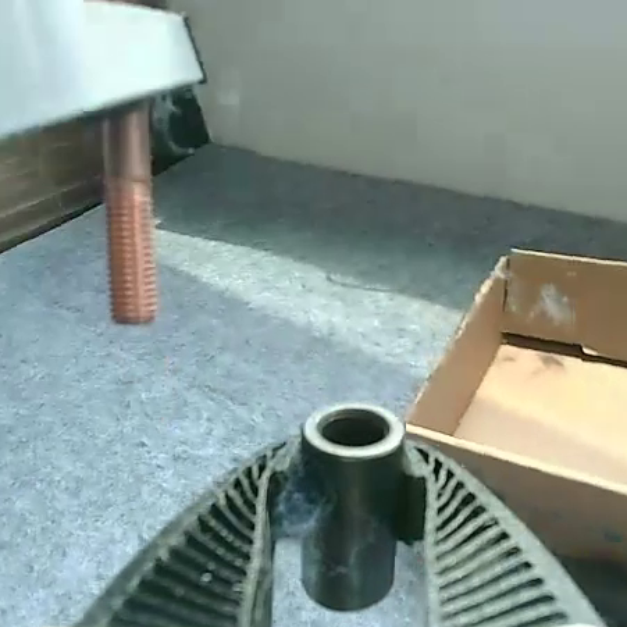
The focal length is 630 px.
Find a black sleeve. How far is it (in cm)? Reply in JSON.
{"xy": [349, 502], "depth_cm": 10.8}
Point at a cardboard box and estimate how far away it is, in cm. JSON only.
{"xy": [595, 492], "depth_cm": 23.7}
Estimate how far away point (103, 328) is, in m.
0.47
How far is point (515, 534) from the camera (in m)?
0.10
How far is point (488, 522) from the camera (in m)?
0.10
